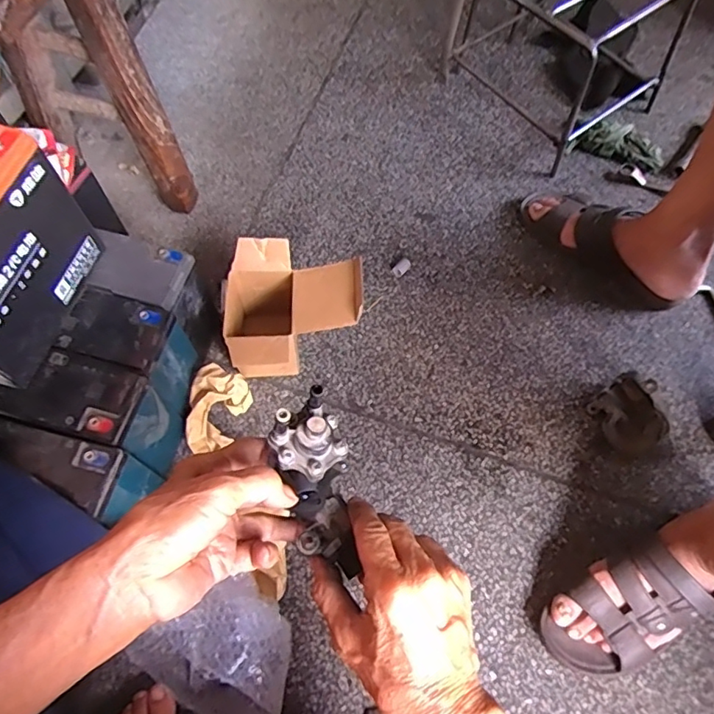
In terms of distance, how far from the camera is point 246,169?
35.56 inches

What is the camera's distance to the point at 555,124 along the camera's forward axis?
94.4 cm

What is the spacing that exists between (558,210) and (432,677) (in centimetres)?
69.0

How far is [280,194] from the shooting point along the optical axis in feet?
2.879

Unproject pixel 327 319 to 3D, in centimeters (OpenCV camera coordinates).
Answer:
(-3.5, -4.3, 62.8)

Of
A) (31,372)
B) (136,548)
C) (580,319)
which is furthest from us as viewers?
(580,319)

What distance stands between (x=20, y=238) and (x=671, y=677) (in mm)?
796

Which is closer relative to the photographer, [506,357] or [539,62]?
[506,357]

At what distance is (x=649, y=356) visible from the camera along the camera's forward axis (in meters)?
0.749

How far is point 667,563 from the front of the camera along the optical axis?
55.7 cm

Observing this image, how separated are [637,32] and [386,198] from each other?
62.6 centimetres

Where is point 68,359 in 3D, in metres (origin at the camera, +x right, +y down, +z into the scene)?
(-0.303, 0.003, 0.565)

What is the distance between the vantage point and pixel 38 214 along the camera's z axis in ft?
1.659

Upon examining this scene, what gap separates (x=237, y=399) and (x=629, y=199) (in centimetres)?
69.2

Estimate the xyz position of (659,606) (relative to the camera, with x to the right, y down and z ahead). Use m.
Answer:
(0.316, 0.261, 0.564)

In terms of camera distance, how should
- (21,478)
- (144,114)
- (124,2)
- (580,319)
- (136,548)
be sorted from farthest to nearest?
(124,2)
(580,319)
(144,114)
(21,478)
(136,548)

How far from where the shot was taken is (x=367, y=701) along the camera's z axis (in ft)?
1.889

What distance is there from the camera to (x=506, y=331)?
0.766 meters

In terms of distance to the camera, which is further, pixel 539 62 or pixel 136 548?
pixel 539 62

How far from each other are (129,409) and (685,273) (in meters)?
0.706

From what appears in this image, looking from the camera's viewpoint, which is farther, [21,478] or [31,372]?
[31,372]

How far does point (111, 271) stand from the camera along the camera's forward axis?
61.3cm

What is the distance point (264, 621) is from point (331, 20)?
1.069 metres
